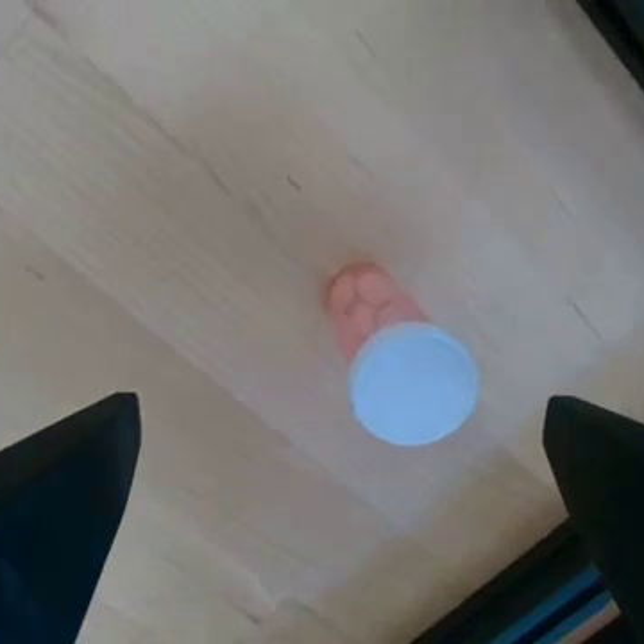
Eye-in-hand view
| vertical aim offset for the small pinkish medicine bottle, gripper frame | Up by 3 mm |
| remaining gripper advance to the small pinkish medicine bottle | 12 mm |
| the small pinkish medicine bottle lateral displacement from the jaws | Right by 15 mm |
